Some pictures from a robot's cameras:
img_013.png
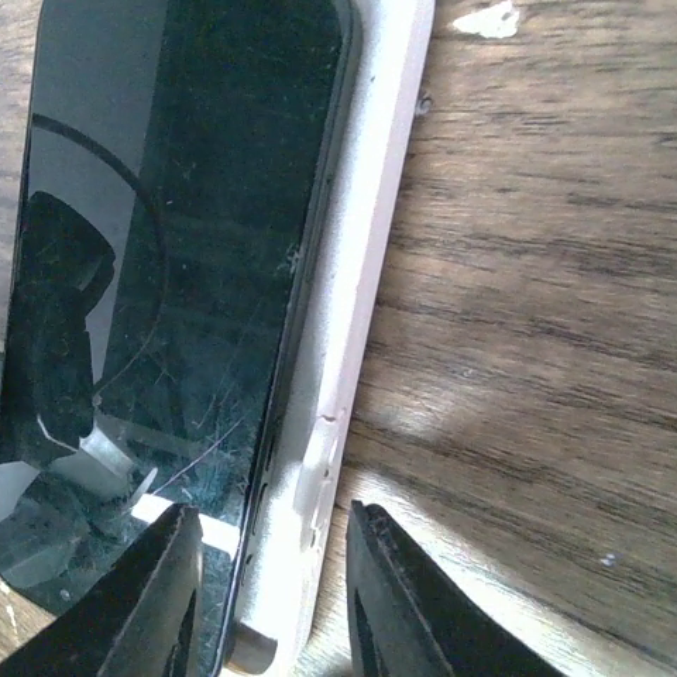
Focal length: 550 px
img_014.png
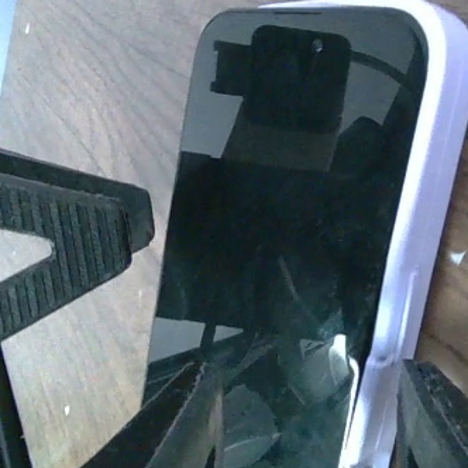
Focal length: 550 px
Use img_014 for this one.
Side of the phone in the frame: right.
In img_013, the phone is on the left.
